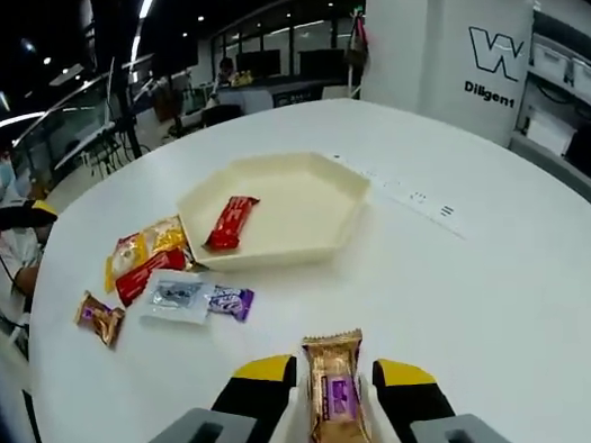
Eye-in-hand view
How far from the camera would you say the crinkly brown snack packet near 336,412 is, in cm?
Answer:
Approximately 9.5 cm.
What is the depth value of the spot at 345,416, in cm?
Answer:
9.3 cm.
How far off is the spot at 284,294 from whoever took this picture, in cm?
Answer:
Estimated at 18.8 cm.
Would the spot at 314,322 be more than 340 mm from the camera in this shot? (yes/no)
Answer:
no
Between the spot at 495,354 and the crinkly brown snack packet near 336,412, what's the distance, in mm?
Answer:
136 mm or so.
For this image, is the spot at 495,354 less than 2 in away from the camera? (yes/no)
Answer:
no
